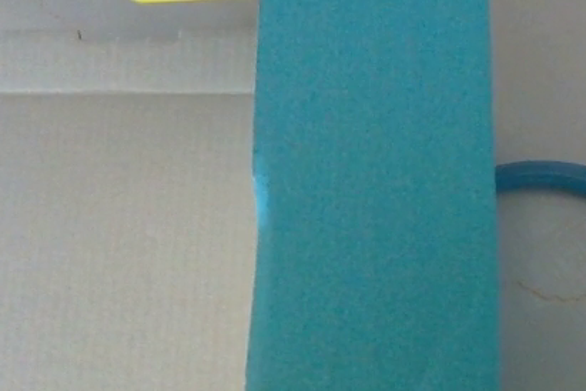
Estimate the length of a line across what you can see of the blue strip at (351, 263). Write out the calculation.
Real size ≈ 2.5 cm
Opposite edges: (257, 265), (495, 260)
Size in pixels = √((495 − 257)² + (265 − 260)²) = 238 px
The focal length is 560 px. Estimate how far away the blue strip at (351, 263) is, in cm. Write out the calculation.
Depth = focal length × real size ÷ size in pixels = 560 × 2.5 ÷ 238 = 5.9 cm
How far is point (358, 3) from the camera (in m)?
0.06
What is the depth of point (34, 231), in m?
0.24
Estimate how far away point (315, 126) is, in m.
0.06
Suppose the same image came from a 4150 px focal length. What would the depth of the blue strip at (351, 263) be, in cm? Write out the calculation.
Depth = focal length × real size ÷ size in pixels = 4150 × 2.5 ÷ 238 = 43.6 cm
